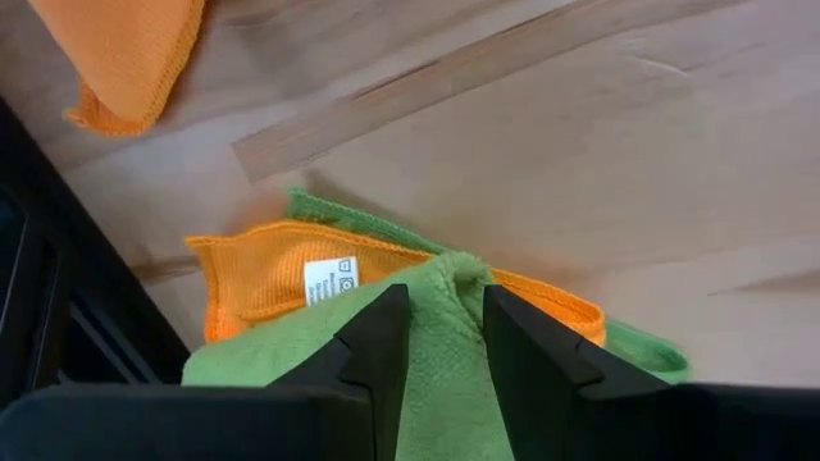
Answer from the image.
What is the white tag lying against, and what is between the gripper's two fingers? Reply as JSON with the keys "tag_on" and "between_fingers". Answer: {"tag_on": "orange cloth", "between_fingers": "green cloth"}
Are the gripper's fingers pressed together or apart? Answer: The gripper's fingers are apart, with a gap between their tips.
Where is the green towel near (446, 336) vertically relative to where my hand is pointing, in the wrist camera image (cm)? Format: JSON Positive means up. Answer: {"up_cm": -0.5}
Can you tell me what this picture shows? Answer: A black two-fingered gripper is positioned over a pile of green and orange cloths on a light wooden surface, with another orange cloth off at the upper left.
